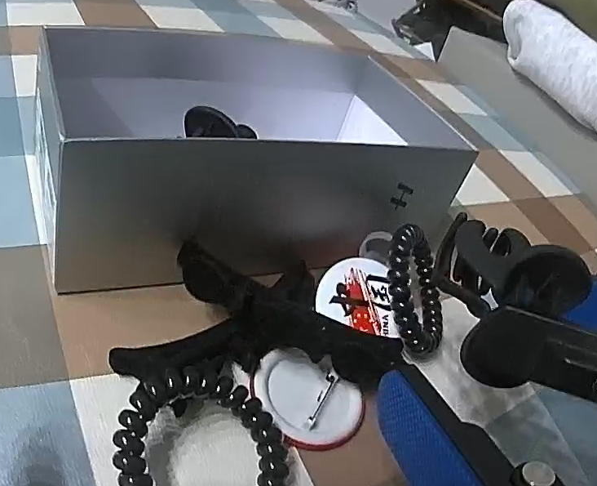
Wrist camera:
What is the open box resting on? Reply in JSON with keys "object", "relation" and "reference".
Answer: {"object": "open box", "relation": "on", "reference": "tablecloth"}
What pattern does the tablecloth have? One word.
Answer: Checkered
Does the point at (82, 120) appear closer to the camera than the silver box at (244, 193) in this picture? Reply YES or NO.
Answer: NO
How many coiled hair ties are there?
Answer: There are two coiled hair ties.
